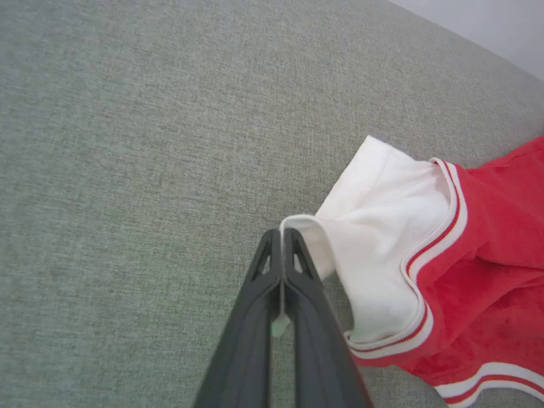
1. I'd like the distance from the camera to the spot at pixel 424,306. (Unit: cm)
13.1 centimeters.
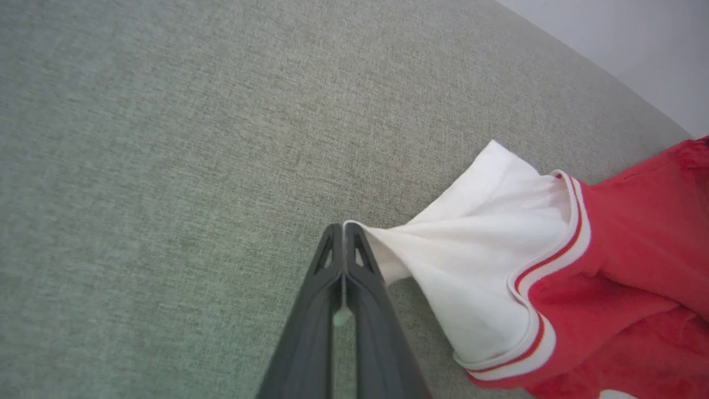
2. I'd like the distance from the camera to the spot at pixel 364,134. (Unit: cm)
14.6 centimeters.
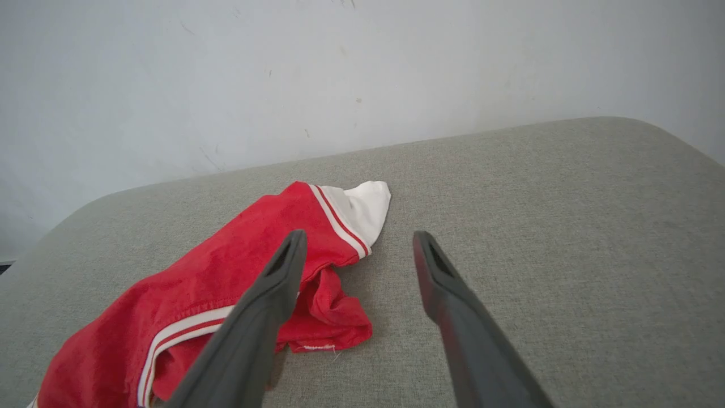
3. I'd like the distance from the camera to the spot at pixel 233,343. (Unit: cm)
6.4 centimeters.
